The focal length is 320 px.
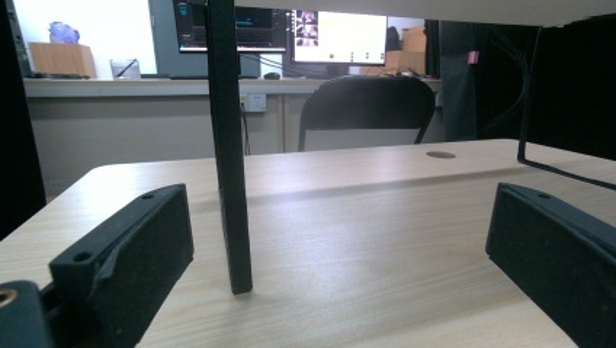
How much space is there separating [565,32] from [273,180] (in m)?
1.443

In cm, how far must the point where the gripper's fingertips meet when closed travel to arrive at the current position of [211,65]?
10.0

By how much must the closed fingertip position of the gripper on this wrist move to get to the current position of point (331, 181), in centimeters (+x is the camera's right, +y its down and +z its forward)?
(2.1, 0.3, 29.9)

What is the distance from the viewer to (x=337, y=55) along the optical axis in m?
1.828

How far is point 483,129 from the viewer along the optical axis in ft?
4.856

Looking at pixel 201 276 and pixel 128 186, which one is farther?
pixel 128 186

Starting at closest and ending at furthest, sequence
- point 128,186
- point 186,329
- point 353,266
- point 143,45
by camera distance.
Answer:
point 186,329, point 353,266, point 128,186, point 143,45

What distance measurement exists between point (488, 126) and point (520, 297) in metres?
1.477

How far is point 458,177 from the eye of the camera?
0.431 metres

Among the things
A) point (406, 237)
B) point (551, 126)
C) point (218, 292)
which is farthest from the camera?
point (551, 126)

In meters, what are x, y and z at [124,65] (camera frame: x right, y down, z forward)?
(-0.848, -0.498, 1.438)

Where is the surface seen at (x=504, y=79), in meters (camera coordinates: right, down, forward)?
(0.888, -0.432, 1.417)

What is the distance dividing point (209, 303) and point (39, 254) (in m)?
0.161

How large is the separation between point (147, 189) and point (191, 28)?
5.008 ft

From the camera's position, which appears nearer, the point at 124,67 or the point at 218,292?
the point at 218,292

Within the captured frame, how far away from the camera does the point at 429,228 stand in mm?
291

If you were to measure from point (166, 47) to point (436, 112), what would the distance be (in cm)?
339.2

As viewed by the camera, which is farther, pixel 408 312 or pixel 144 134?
pixel 144 134

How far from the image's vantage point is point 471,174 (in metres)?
0.445

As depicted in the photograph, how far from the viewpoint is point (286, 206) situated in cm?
33.8

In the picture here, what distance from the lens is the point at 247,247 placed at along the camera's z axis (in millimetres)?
191

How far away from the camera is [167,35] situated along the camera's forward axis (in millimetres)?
3747

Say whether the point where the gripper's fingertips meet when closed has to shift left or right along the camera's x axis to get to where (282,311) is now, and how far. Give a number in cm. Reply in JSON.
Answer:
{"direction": "left", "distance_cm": 2.5}

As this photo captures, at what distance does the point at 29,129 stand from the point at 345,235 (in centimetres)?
121.5

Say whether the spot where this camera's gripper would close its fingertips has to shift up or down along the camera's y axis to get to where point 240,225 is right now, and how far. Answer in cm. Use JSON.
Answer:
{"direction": "down", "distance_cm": 2.3}

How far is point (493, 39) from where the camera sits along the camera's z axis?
1377 millimetres

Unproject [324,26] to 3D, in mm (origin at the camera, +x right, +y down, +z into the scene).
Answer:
(89, -829, 1765)
